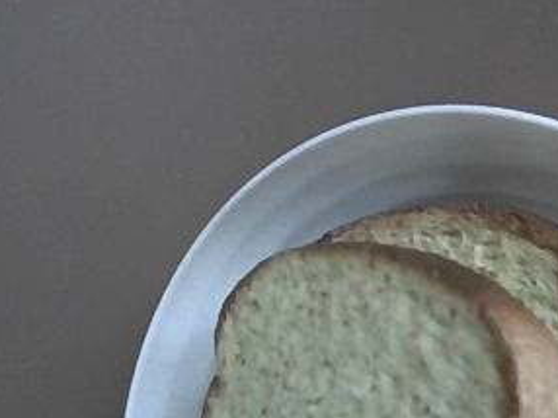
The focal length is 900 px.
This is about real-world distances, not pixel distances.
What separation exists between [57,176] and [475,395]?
0.731 feet

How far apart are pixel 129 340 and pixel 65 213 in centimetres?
5.7

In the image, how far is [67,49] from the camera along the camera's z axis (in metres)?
0.343

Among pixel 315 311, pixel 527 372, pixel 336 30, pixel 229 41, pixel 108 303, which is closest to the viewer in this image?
pixel 527 372

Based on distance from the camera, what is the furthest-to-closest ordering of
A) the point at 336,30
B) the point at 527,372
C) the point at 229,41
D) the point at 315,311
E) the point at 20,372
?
the point at 20,372
the point at 229,41
the point at 336,30
the point at 315,311
the point at 527,372

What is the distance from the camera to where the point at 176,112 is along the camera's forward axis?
0.996 feet

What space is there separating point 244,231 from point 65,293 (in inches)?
4.35

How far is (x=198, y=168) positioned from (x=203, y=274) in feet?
0.162

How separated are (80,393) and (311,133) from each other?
13.1 cm

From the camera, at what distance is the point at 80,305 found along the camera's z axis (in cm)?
32.8

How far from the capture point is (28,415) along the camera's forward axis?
34.4cm

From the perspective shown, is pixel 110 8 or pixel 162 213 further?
pixel 110 8

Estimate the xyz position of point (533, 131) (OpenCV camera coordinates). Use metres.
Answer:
(0.056, -0.017, 0.193)

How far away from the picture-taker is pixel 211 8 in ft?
0.971

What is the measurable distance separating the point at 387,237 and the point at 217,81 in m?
0.096

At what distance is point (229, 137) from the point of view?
28.7 cm

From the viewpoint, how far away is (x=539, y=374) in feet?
0.507

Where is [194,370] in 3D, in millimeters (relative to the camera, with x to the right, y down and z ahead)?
(-24, 47, 267)

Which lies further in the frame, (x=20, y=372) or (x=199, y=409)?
(x=20, y=372)

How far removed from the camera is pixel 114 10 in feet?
1.073

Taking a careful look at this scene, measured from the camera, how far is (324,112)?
0.862 feet

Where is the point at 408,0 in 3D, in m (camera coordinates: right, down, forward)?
(0.036, -0.057, 0.246)

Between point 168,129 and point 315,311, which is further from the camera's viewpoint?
point 168,129
